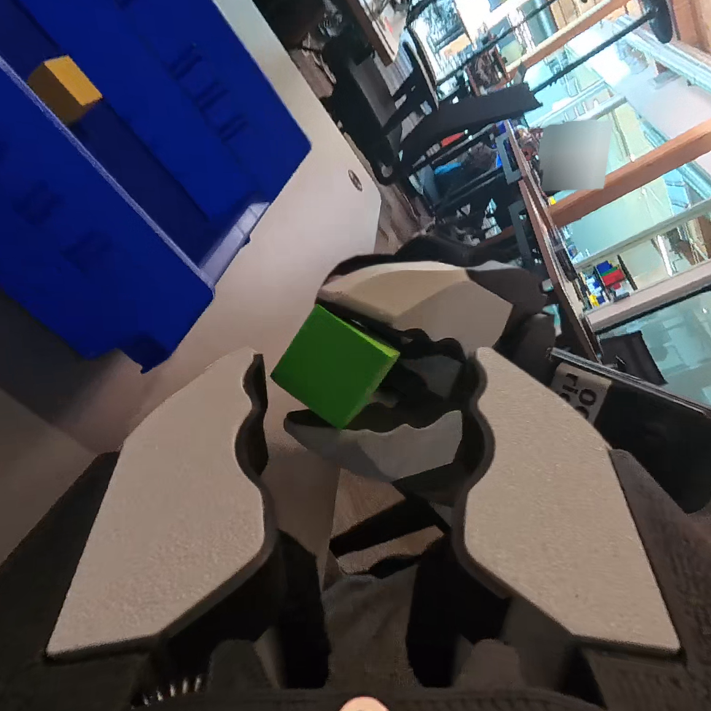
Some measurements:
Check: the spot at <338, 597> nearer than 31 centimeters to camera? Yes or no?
No

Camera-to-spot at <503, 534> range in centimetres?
7.2

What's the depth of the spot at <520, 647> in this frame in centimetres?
6.3

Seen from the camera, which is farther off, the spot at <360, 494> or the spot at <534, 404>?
spot at <360, 494>

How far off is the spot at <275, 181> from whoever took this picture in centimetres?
39.3

